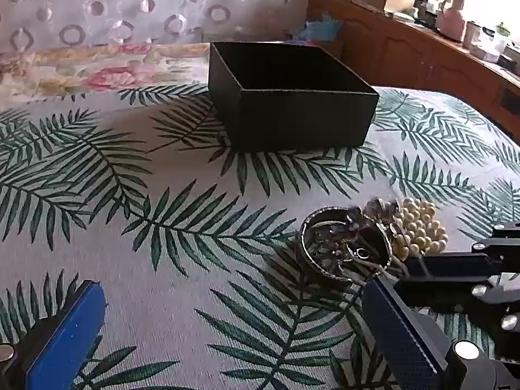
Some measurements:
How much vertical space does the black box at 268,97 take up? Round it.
The black box at 268,97 stands 6 centimeters high.
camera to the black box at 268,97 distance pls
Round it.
The range from the camera to the black box at 268,97 is 24 centimeters.
